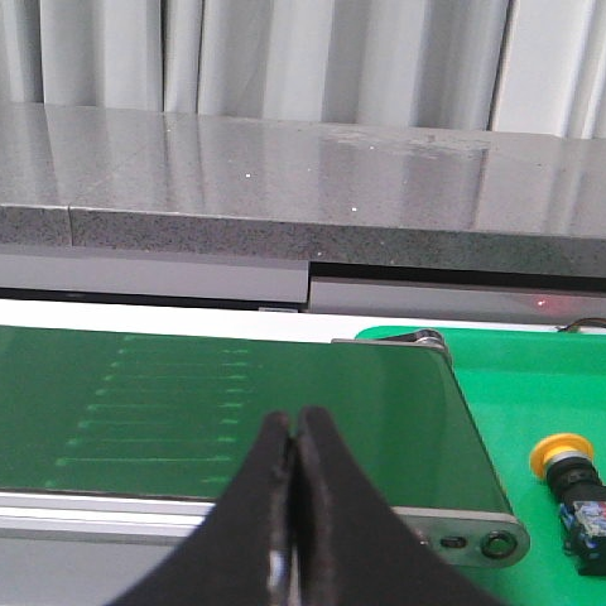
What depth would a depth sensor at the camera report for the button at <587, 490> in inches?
13.8 inches, roughly.
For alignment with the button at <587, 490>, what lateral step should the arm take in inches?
Roughly 6.3 inches to the right for the button at <587, 490>.
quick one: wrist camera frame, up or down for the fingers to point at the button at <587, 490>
Down, in its own frame.
